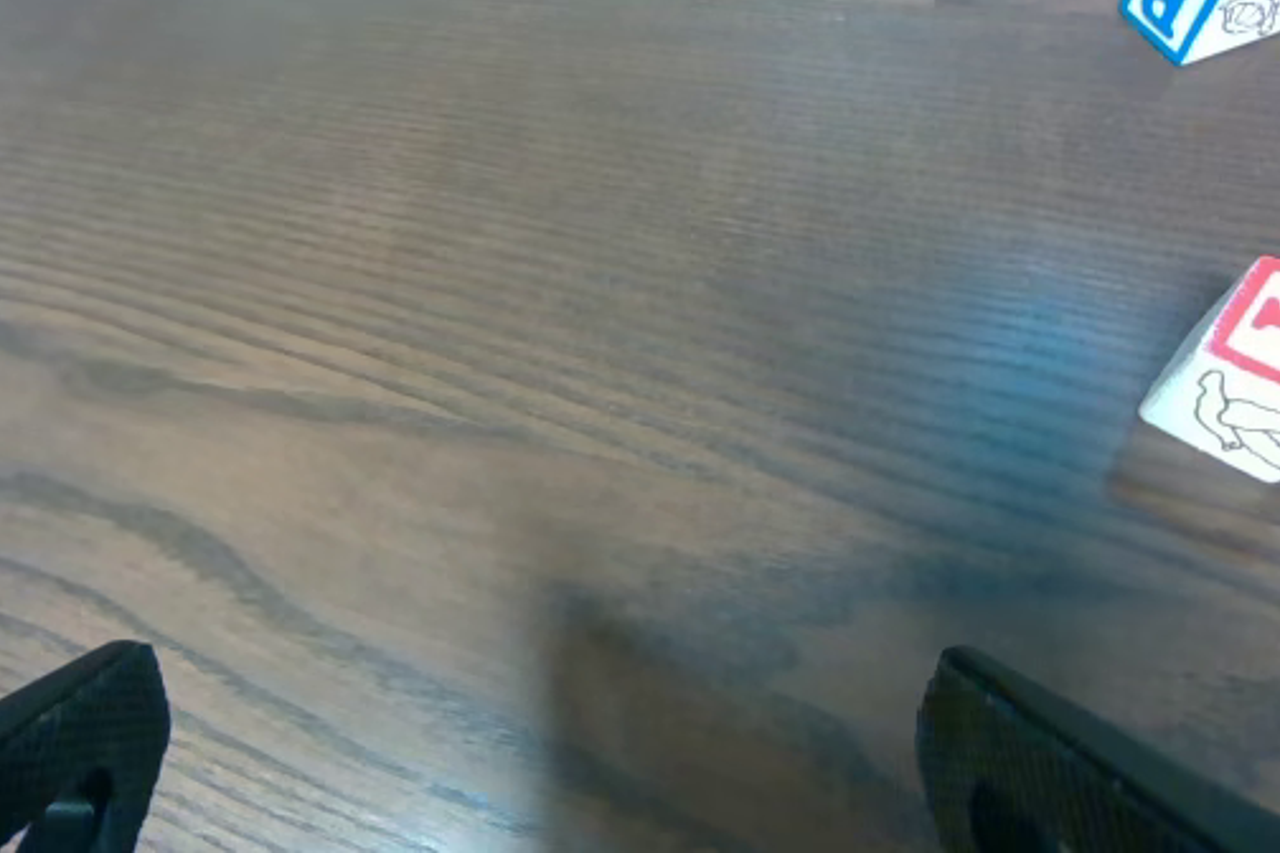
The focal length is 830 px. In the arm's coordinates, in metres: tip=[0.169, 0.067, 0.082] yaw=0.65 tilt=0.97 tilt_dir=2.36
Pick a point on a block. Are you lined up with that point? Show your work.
Block: at (1243, 397)
Spot straight below the gripper: (615, 761)
Offset right in the image ≈ 0.133 m
Offset up in the image ≈ 0.065 m
Image right, in the arm's axes = (cos(yaw), sin(yaw)) = (cos(0.65), sin(0.65)) = (0.796, 0.605)
Image up, in the arm's axes = (-sin(yaw), cos(yaw)) = (-0.605, 0.796)
Move = offset right × image right + offset up × image up = 0.133 × (0.796, 0.605) + 0.065 × (-0.605, 0.796) = (0.067, 0.132) m
Target = tip + move = (0.169, 0.067) + (0.067, 0.132) = (0.236, 0.199) m
Distance to move = √(0.067² + 0.132²) = 0.148 m
Lined up (within 0.02 m)? 0.148 ≥ 0.02, so no
